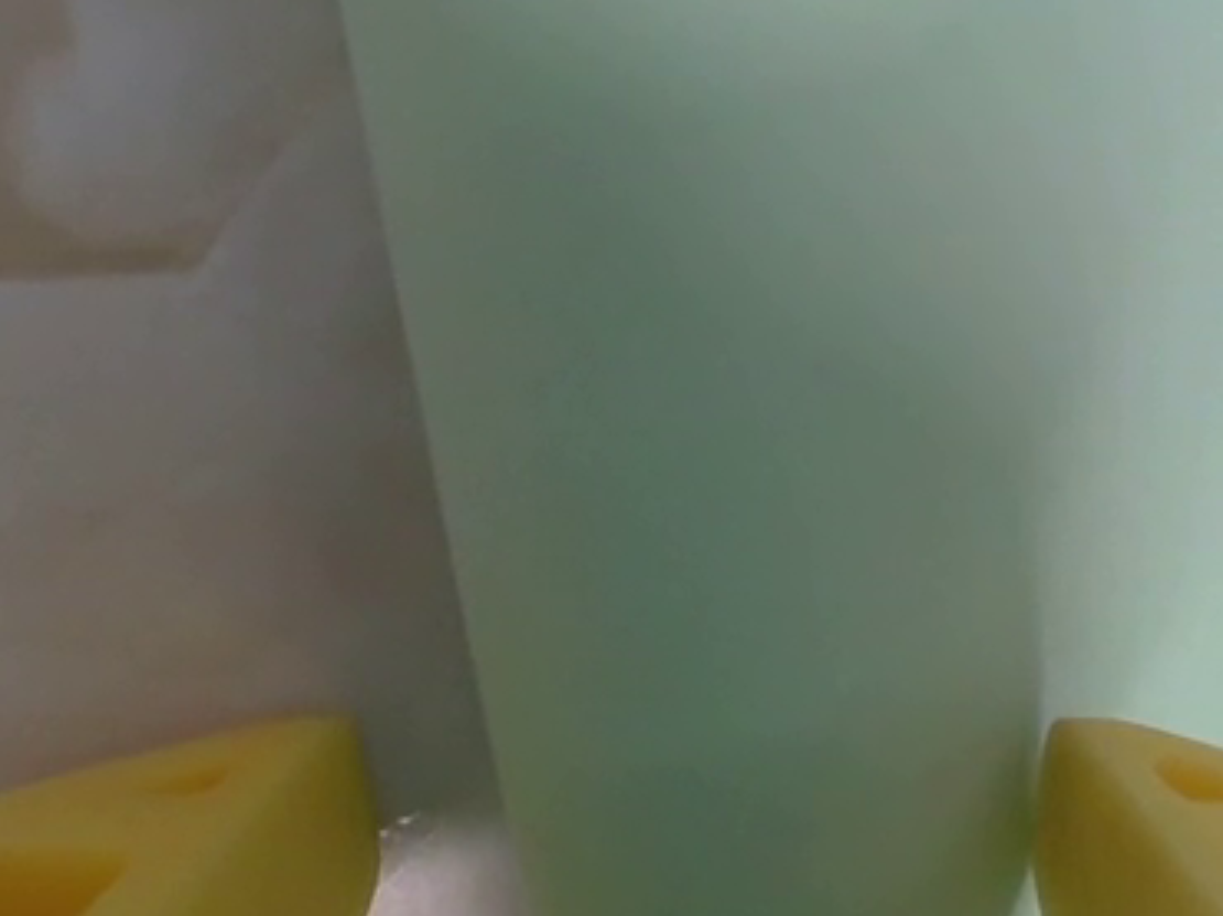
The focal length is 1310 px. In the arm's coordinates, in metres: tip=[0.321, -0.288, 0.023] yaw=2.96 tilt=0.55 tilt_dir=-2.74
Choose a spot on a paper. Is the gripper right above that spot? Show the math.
Paper: at (775, 256)
Going straight down, the gripper lands at: (697, 773)
Gap right in the image ≈ 0.005 m
Gap up in the image ≈ 0.038 m
Image right, in the arm's axes = (cos(yaw), sin(yaw)) = (cos(2.96), sin(2.96)) = (-0.984, 0.181)
Image up, in the arm's axes = (-sin(yaw), cos(yaw)) = (-0.181, -0.984)
Move = gap right × image right + gap up × image up = 0.005 × (-0.984, 0.181) + 0.038 × (-0.181, -0.984) = (-0.012, -0.036) m
Goal = tip + move = (0.321, -0.288) + (-0.012, -0.036) = (0.309, -0.324) m
Length of the move = √((-0.012)² + (-0.036)²) = 0.038 m
Lined up (within 0.02 m)? 0.038 ≥ 0.02, so no
